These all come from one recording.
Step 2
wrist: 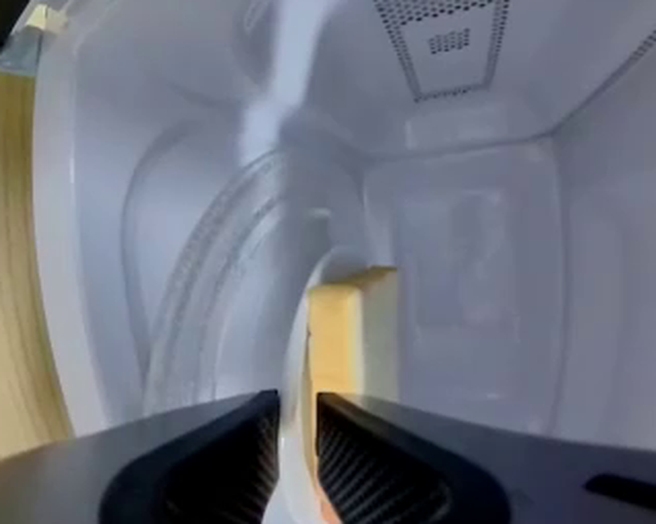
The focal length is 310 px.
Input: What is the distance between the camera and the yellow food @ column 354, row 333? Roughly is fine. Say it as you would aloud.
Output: One hundred twenty-six millimetres
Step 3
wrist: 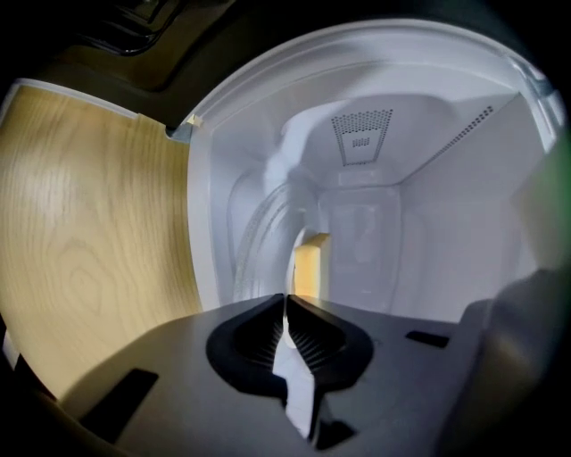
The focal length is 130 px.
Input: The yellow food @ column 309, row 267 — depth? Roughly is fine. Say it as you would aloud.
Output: One hundred twenty-one millimetres
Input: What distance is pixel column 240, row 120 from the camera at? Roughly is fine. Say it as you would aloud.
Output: Sixty-five millimetres
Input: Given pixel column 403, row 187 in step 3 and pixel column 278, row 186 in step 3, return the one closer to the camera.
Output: Pixel column 278, row 186 in step 3
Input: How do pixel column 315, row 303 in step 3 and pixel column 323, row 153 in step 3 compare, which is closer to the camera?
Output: Pixel column 315, row 303 in step 3
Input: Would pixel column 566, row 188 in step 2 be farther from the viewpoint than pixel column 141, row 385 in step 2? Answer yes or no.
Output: Yes
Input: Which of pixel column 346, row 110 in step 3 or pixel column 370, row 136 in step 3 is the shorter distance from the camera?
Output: Pixel column 346, row 110 in step 3
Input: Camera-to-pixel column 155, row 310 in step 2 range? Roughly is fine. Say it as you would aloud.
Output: Eighty-two millimetres
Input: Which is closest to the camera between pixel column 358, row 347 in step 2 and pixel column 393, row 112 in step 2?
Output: Pixel column 358, row 347 in step 2
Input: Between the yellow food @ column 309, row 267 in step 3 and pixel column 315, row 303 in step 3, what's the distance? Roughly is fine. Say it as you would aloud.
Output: Thirty-nine millimetres
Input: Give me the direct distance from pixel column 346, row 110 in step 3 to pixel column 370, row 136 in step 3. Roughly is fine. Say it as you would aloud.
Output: Fifty-five millimetres
